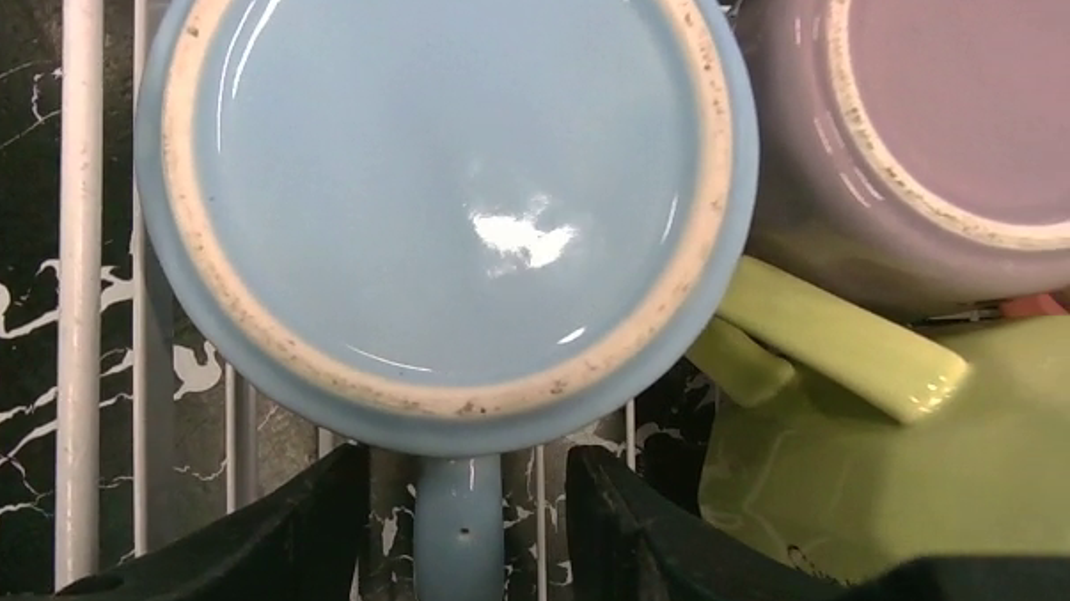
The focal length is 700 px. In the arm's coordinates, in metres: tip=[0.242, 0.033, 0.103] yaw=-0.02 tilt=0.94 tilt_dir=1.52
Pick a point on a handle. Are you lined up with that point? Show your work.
Handle: pixel (460, 554)
Going straight down, the gripper lands at: (465, 457)
Gap right in the picture: about -0.001 m
Gap up in the picture: about -0.016 m
Picture right, in the arm's axes = (cos(yaw), sin(yaw)) = (cos(-0.02), sin(-0.02)) = (1.000, -0.020)
Picture up, in the arm's axes = (-sin(yaw), cos(yaw)) = (0.020, 1.000)
Move = gap right * picture right + gap up * picture up = -0.001 * (1.000, -0.020) + (-0.016) * (0.020, 1.000) = (-0.001, -0.016) m
Target = tip + move = (0.242, 0.033) + (-0.001, -0.016) = (0.241, 0.017) m
Length of the move = sqrt((-0.001)^2 + (-0.016)^2) = 0.016 m
Lined up (within 0.02 m)? 0.016 < 0.02, so yes
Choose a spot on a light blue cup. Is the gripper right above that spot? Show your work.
Light blue cup: pixel (449, 176)
Going straight down, the gripper lands at: (465, 457)
Gap right in the picture: about -0.003 m
Gap up in the picture: about 0.046 m
Picture right, in the arm's axes = (cos(yaw), sin(yaw)) = (cos(-0.02), sin(-0.02)) = (1.000, -0.020)
Picture up, in the arm's axes = (-sin(yaw), cos(yaw)) = (0.020, 1.000)
Move = gap right * picture right + gap up * picture up = -0.003 * (1.000, -0.020) + 0.046 * (0.020, 1.000) = (-0.002, 0.046) m
Target = tip + move = (0.242, 0.033) + (-0.002, 0.046) = (0.240, 0.079) m
Length of the move = sqrt((-0.002)^2 + 0.046^2) = 0.046 m
Lined up (within 0.02 m)? 0.046 >= 0.02, so no
